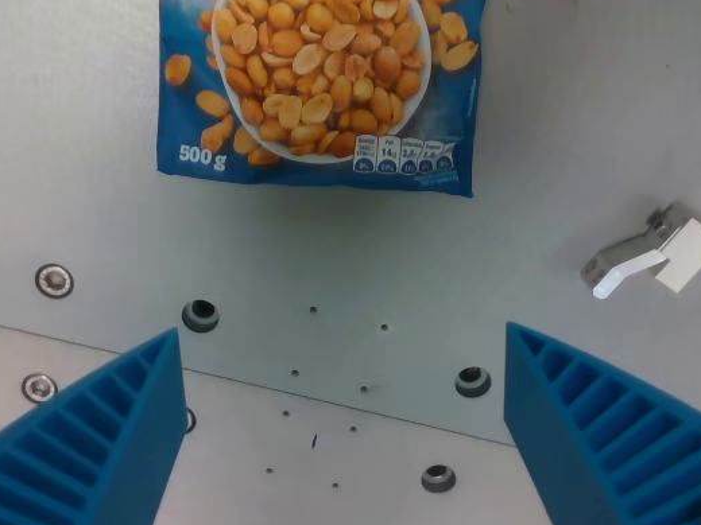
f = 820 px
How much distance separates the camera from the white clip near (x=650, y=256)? 38 cm
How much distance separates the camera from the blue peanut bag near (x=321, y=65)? 33 cm
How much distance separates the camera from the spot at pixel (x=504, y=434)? 44 cm
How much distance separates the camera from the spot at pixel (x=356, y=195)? 38 cm
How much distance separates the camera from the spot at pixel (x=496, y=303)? 41 cm
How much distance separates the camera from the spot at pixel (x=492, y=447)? 44 cm
